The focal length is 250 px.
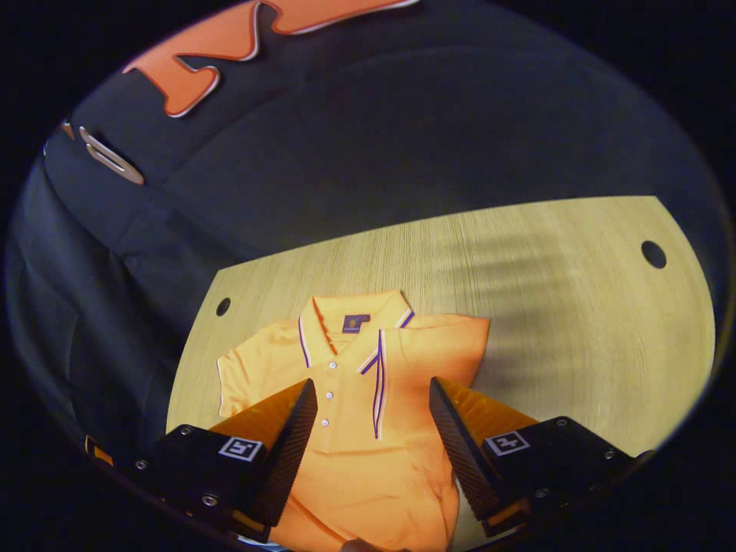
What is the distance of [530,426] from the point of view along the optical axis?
0.062 meters

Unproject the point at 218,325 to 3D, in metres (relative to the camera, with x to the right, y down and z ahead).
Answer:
(-0.322, 0.119, 0.451)

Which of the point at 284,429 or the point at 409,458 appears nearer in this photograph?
the point at 284,429

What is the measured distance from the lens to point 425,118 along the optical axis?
0.722 feet

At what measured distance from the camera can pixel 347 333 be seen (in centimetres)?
30.6

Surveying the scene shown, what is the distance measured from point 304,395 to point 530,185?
15.53 inches

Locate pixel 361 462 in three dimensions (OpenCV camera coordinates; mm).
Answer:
(-6, 226, 190)

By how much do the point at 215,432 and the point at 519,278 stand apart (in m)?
0.323

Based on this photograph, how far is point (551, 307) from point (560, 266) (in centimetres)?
6.9

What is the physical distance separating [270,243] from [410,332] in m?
0.380

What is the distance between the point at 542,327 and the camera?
213mm

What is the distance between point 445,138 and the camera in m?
0.243

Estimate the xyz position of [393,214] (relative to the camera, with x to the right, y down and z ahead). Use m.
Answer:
(0.042, -0.114, 0.388)

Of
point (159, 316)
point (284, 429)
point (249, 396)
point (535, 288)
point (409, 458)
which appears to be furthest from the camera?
point (159, 316)

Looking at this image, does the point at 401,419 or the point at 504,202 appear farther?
the point at 504,202

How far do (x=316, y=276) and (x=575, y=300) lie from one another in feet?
1.278

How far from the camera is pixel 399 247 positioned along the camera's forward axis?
0.377 m

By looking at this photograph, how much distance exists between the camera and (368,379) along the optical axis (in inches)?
10.14

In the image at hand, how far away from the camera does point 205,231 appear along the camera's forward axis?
0.464 metres

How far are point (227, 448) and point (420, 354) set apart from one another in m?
0.222

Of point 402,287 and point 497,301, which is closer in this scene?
point 497,301

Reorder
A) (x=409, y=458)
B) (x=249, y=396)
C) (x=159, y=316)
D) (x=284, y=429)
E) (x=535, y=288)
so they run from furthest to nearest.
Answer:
(x=159, y=316)
(x=249, y=396)
(x=535, y=288)
(x=409, y=458)
(x=284, y=429)

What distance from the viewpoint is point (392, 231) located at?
1.334ft
